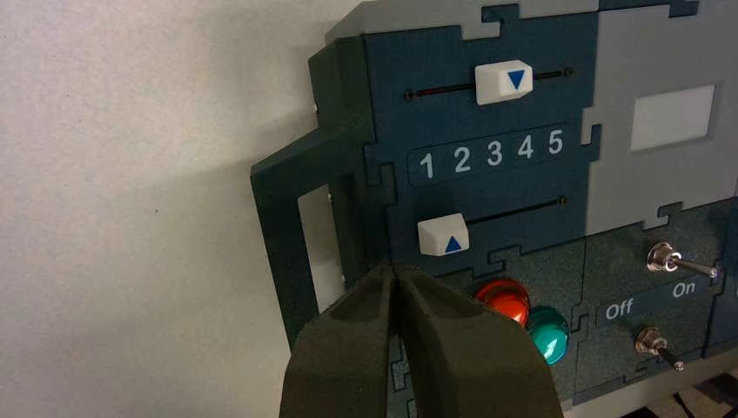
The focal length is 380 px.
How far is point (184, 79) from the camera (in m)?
0.193
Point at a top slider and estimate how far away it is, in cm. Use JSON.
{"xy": [504, 83], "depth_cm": 13.1}
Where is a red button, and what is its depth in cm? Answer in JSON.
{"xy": [504, 300], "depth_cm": 17.0}
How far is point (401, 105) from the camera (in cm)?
13.9
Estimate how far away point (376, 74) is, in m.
0.134
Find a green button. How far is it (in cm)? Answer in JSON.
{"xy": [548, 334], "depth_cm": 18.2}
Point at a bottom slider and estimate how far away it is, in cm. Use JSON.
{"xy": [443, 234], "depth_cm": 14.4}
